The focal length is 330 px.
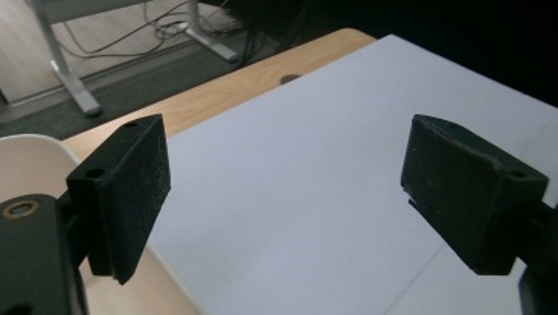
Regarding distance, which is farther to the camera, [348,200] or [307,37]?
[307,37]

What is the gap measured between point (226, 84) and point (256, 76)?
0.181 feet

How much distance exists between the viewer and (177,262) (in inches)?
11.22

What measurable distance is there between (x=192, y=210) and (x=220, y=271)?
0.237 feet

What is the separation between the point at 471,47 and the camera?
118.3cm

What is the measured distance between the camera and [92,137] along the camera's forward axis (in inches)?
16.52

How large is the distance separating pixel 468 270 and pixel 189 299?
0.942ft

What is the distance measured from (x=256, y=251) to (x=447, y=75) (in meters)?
0.460

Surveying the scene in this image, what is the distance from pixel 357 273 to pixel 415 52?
1.534 ft

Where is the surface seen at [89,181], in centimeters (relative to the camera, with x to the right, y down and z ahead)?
(-4.1, 0.5, 6.9)

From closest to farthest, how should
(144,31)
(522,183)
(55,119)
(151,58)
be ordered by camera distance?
(522,183) → (55,119) → (151,58) → (144,31)

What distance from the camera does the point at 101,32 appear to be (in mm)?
1945

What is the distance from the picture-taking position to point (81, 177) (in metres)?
0.070

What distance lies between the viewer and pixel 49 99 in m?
1.447

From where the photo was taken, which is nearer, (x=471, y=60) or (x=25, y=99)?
(x=471, y=60)

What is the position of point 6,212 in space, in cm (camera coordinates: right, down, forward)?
(-5.5, 1.1, 6.4)

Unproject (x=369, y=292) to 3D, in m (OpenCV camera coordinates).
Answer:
(0.078, 0.117, 0.285)

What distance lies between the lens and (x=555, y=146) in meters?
0.457

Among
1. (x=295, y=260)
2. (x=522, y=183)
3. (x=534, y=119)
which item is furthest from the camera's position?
(x=534, y=119)

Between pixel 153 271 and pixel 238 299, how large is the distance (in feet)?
0.429

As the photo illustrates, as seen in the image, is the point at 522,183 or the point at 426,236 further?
the point at 426,236

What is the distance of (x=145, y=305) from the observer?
25.0cm

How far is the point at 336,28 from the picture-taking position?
1.615 meters
